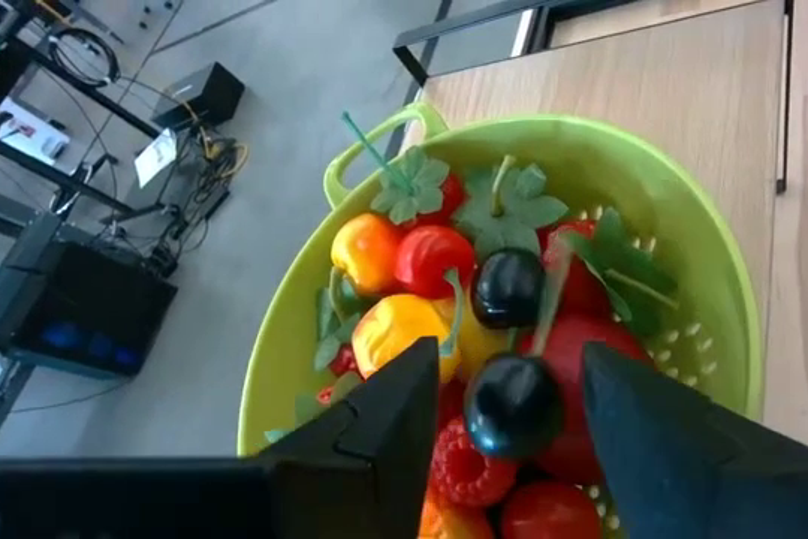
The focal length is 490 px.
If I wanted my jaws lined up with the fruit near [478, 345], how far would I slide sideways? Use a full sentence.
For the fingers to line up with the fruit near [478, 345], the hand should shift 0.7cm left.
Which horizontal and vertical shift centers the end effector on the bowl near [702, 285]? Use a full sentence.
To center the bowl near [702, 285] on the tool axis, the gripper moves 5.2cm right and 0.9cm up.
Distance of the fruit near [478, 345] from the lens? Use a full sentence.
By my estimate, the fruit near [478, 345] is 14.5cm from the camera.
How far is the bowl near [702, 285] beyond where the jaws currently end, along the gripper axis? Use a full sentence.
Ignoring sideways offset, the bowl near [702, 285] is ahead of the fingertips along the gripper's pointing direction by 2.2cm.
